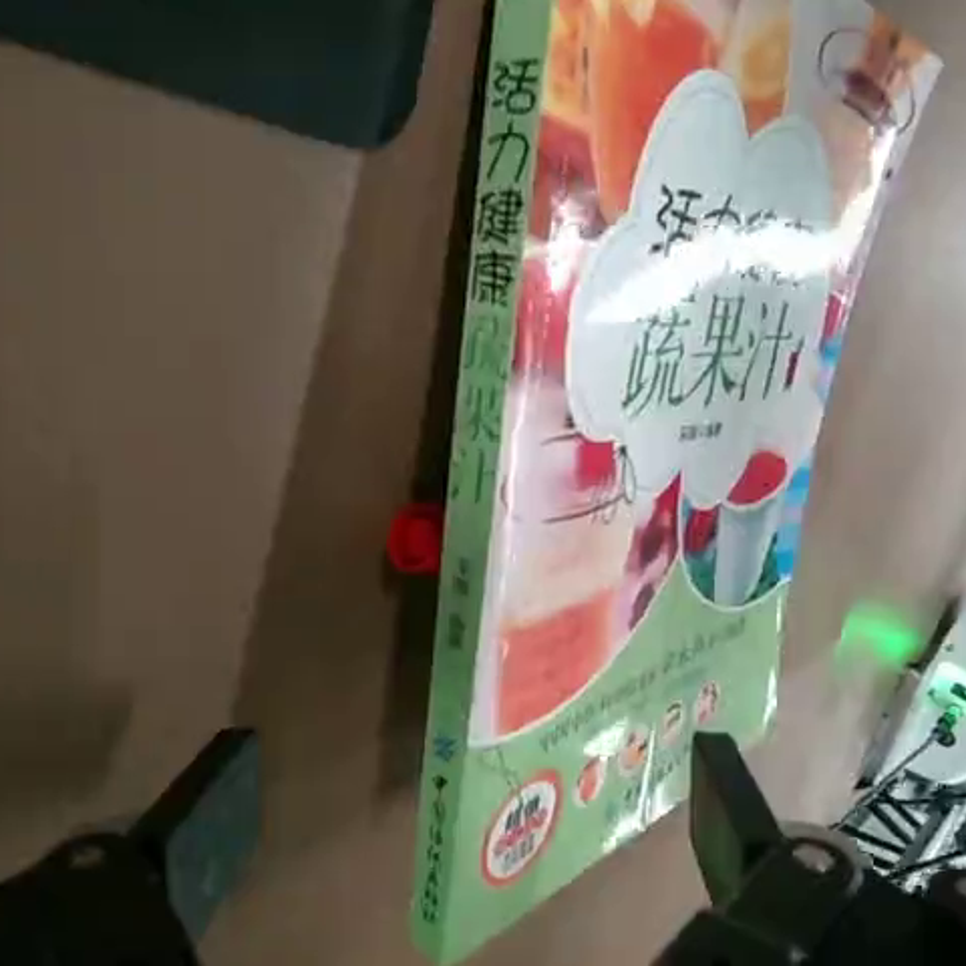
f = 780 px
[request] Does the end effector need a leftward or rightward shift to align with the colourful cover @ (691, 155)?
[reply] Easy: right.
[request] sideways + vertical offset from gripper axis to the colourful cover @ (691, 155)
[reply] Move 4.5 cm to the right and 12.3 cm up.
